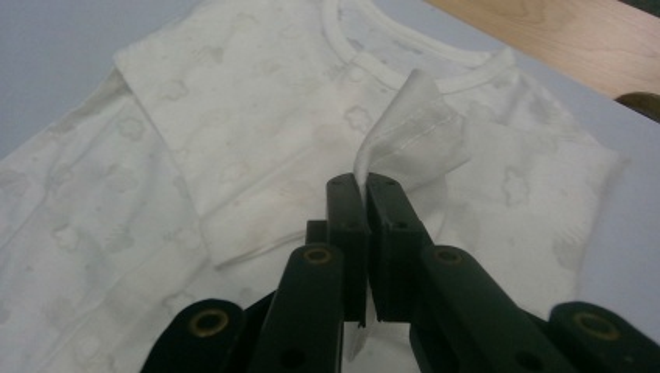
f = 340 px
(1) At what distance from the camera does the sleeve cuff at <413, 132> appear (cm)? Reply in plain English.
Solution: The range from the camera to the sleeve cuff at <413, 132> is 11.2cm.
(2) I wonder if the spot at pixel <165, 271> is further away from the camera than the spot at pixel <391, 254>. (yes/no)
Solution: Yes.
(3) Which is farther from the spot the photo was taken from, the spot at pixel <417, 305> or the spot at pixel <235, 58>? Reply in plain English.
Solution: For the spot at pixel <417, 305> versus the spot at pixel <235, 58>, the deeper object is the spot at pixel <235, 58>.
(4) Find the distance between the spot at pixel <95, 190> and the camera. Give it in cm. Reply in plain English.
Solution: Relative to the camera, the spot at pixel <95, 190> sits at a depth of 19.0cm.
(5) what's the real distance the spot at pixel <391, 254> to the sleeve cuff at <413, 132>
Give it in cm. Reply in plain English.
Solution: The sleeve cuff at <413, 132> lies at a distance from the spot at pixel <391, 254> of about 5.1cm.
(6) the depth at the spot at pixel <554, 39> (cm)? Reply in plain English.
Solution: The distance between the lens and the spot at pixel <554, 39> is 22.7cm.
